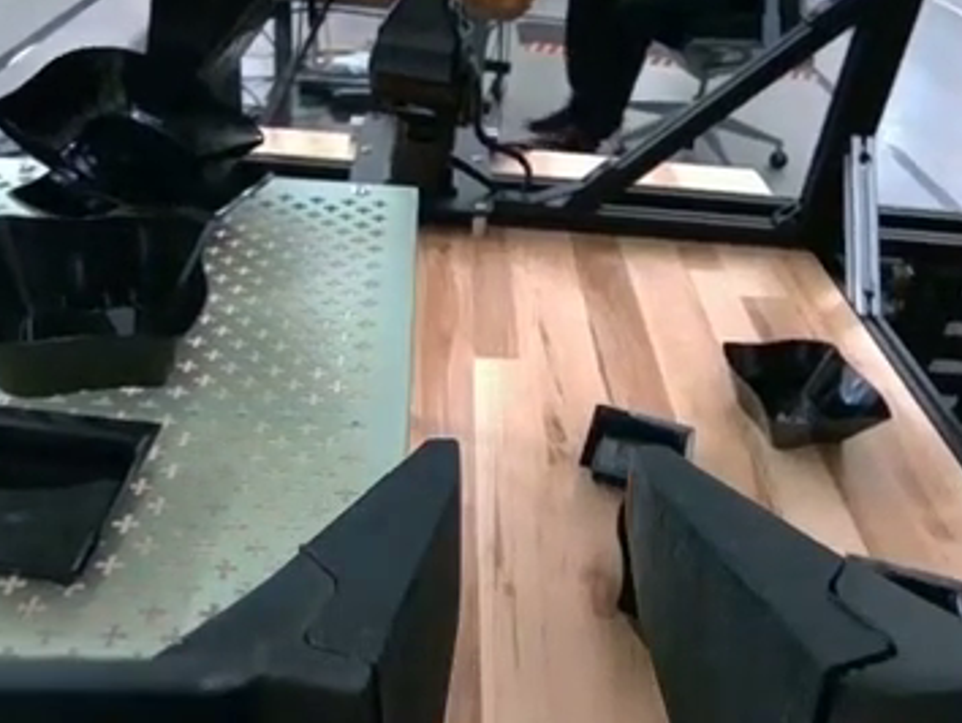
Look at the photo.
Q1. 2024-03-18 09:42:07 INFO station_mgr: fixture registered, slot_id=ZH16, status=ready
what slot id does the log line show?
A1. ZH16

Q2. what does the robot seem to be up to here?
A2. it looks like it's picking up or sorting black dishes on a table.

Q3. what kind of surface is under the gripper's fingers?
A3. a wooden tabletop with a pale green patterned mat on the left

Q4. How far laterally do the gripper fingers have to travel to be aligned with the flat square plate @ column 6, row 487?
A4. Left 0.151 metres

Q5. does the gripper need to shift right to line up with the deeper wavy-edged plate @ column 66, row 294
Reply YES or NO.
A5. NO

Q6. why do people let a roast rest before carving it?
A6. resting helps the meat hold on to its juices so it stays moist when it's cut.

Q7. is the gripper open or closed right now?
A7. it's open

